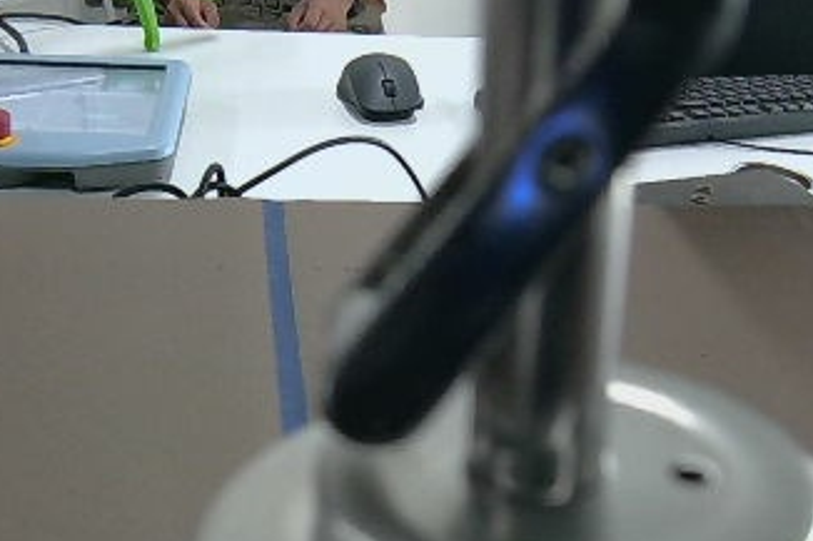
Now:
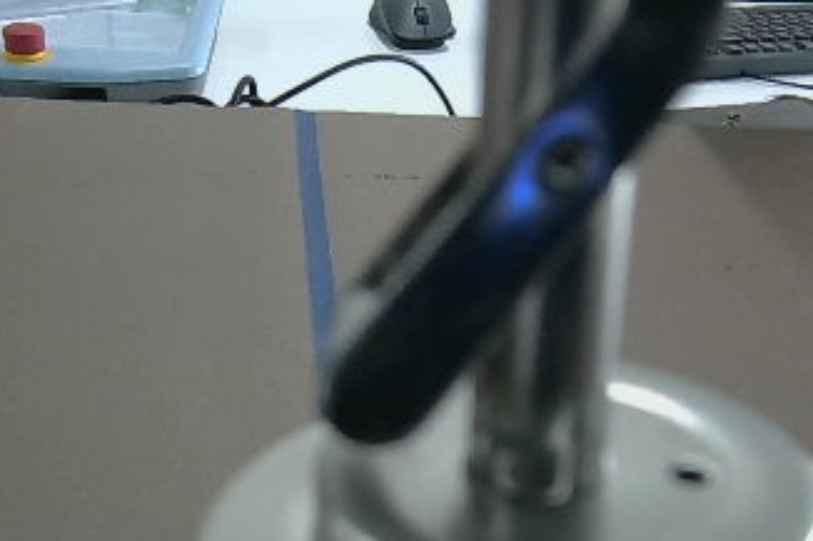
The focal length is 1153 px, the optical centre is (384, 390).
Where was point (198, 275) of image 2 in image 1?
[165, 382]
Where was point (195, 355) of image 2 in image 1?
[163, 470]
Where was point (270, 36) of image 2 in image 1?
[239, 112]
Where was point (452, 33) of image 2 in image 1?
[421, 104]
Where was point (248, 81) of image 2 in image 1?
[215, 168]
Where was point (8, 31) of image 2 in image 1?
out of view
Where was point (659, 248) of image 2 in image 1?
[633, 337]
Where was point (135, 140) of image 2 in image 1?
[101, 238]
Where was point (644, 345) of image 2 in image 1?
hidden
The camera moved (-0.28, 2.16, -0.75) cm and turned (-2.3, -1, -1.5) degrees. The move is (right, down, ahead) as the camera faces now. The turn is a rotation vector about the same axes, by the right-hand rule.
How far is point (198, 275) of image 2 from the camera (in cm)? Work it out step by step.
In image 1: (165, 382)
Lens distortion: small
With the camera's turn undone = (165, 382) rotated by (2.3, 1, 1.5) degrees = (186, 330)
Parallax in y = 330 - 275 = 55 px
Pixels from centre = 330 - 390 = -60 px
Depth = (focal length × move down - pixels from centre × move ahead) / parallax = (1153 × 2.16 - (-60) × (-0.75)) / 55 = (2490.48 - 45) / 55 = 2445.48 / 55 = 44.5 cm
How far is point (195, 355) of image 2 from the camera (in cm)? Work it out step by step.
In image 1: (163, 470)
Lens distortion: small
With the camera's turn undone = (163, 470) rotated by (2.3, 1, 1.5) degrees = (183, 418)
Parallax in y = 418 - 355 = 63 px
Pixels from centre = 418 - 390 = 28 px
Depth = (focal length × move down - pixels from centre × move ahead) / parallax = (1153 × 2.16 - 28 × (-0.75)) / 63 = (2490.48 - (-21)) / 63 = 2511.48 / 63 = 39.9 cm
